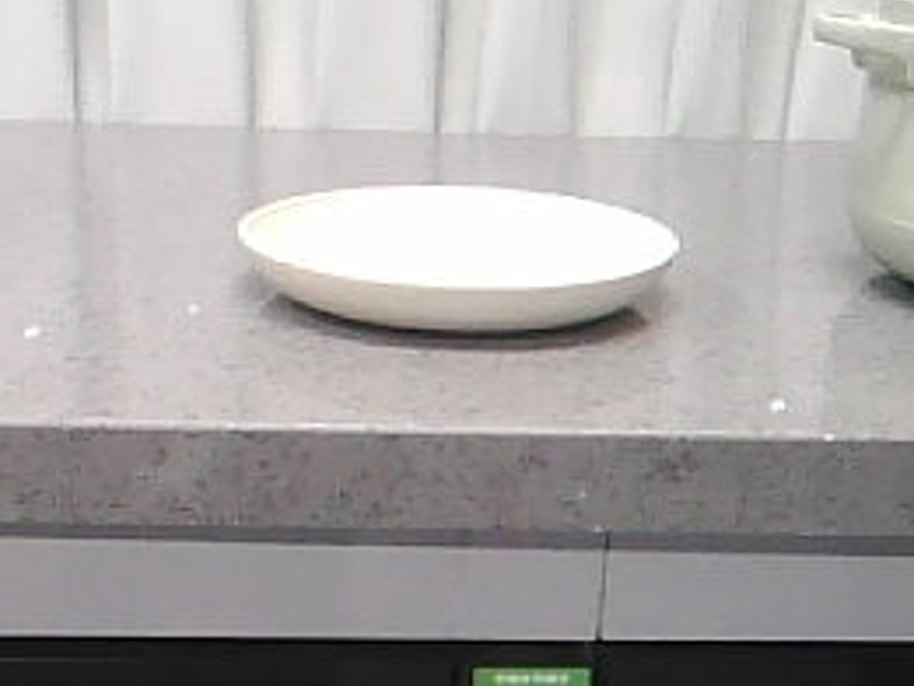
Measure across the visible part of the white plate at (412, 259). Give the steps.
Actual span ≈ 18.1 cm
Opposite edges: (253, 259), (670, 259)
Span in the image = 670 - 253 = 417 px
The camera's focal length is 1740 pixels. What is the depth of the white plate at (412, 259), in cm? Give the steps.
Distance from the camera = focal length * actual span / span in the image = 1740 * 18.1 / 417 = 75.5 cm
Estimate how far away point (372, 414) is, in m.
0.63
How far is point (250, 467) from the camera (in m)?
0.62
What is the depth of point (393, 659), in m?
0.66
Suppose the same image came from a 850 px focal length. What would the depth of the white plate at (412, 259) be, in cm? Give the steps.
Distance from the camera = focal length * actual span / span in the image = 850 * 18.1 / 417 = 36.9 cm
